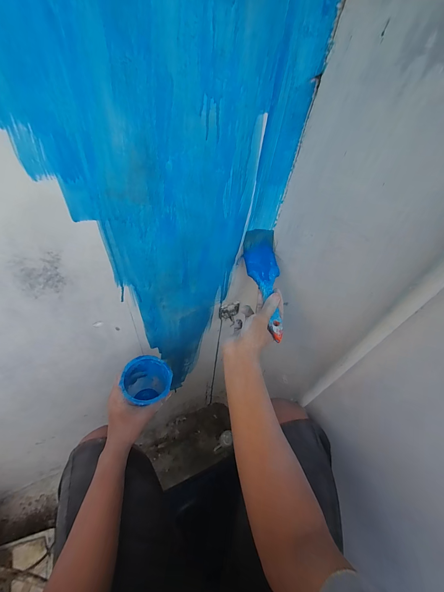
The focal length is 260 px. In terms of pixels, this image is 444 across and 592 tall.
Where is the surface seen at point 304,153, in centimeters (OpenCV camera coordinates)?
(11.8, -20.6, 37.4)

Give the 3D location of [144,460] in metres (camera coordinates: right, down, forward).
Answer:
(-0.148, 0.313, 0.495)

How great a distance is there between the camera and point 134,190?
12.68 inches

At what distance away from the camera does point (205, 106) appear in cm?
28.7

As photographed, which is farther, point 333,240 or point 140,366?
point 140,366

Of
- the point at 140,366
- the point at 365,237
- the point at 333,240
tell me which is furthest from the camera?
the point at 140,366

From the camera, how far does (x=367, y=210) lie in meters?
0.311

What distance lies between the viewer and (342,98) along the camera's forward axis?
0.978ft

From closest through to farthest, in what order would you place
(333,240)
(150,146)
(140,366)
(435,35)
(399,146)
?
(435,35) → (399,146) → (150,146) → (333,240) → (140,366)

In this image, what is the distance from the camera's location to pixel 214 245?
0.455 metres

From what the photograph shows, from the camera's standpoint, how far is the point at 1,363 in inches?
17.62

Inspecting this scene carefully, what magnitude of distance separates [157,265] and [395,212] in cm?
33.4

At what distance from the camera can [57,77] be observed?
0.220m

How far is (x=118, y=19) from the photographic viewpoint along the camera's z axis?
0.691 feet

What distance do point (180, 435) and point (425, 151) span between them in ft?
3.954

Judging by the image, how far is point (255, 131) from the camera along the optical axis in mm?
334

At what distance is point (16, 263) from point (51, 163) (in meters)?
0.141

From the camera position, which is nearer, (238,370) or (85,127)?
(85,127)

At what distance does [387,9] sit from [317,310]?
1.146 feet

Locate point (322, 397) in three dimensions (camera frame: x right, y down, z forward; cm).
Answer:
(20.3, 20.6, 53.0)

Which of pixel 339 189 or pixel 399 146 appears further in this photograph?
pixel 339 189

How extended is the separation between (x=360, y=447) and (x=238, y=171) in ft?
1.706

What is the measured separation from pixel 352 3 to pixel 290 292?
375 mm
